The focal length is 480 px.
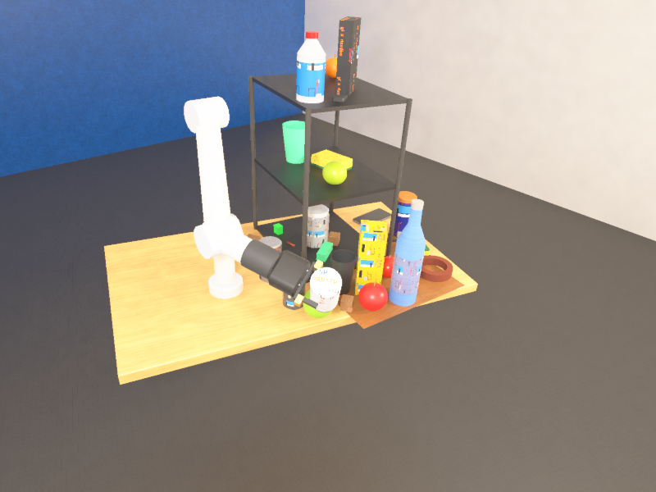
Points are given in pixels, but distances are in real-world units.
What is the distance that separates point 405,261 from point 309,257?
1.165ft

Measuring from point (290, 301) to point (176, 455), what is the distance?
879 mm

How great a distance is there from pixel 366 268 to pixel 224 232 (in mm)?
459

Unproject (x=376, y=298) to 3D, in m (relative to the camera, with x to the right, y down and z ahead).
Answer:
(0.127, 0.136, 1.251)

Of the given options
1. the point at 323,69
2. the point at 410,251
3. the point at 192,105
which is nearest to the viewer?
the point at 192,105

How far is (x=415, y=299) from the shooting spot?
4.374 ft

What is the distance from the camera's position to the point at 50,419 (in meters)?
1.819

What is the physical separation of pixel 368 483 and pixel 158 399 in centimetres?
88.5

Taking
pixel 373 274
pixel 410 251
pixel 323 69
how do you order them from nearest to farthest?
pixel 323 69, pixel 410 251, pixel 373 274

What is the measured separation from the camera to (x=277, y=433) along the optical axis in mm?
1818

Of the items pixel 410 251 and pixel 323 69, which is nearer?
pixel 323 69

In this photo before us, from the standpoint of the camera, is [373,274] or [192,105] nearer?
[192,105]

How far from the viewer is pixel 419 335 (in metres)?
2.331

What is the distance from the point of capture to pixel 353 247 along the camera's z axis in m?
1.553

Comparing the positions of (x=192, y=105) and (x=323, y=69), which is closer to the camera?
(x=192, y=105)

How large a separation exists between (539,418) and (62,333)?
83.71 inches

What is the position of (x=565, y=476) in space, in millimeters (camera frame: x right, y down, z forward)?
(854, 831, 1724)

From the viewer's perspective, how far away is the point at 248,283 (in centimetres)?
137.3

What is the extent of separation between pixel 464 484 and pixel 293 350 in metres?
0.895

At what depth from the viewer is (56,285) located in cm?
252.0

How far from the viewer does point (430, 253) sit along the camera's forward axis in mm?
1563

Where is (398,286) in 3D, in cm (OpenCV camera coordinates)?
(19.1, 10.9, 129.1)

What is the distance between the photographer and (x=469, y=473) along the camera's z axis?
171.6cm
